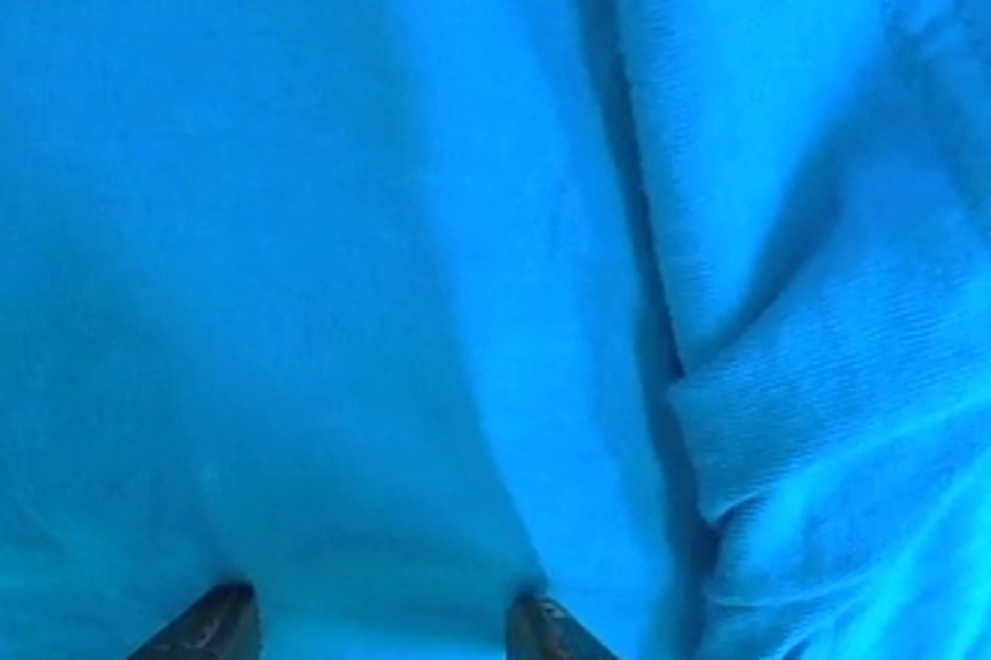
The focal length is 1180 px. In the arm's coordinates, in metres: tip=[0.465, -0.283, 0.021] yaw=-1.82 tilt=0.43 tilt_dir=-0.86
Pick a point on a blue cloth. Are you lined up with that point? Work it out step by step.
Blue cloth: at (730, 194)
Where the gripper would land: (375, 615)
Offset right in the picture ≈ 0.031 m
Offset up in the picture ≈ 0.058 m
Picture right, in the arm's axes = (cos(yaw), sin(yaw)) = (cos(-1.82), sin(-1.82)) = (-0.247, -0.969)
Picture up, in the arm's axes = (-sin(yaw), cos(yaw)) = (0.969, -0.247)
Move = offset right * picture right + offset up * picture up = 0.031 * (-0.247, -0.969) + 0.058 * (0.969, -0.247) = (0.049, -0.044) m
New position = tip + move = (0.465, -0.283) + (0.049, -0.044) = (0.514, -0.327) m
Distance to move = sqrt(0.049^2 + (-0.044)^2) = 0.066 m
Lined up (within 0.02 m)? 0.066 >= 0.02, so no
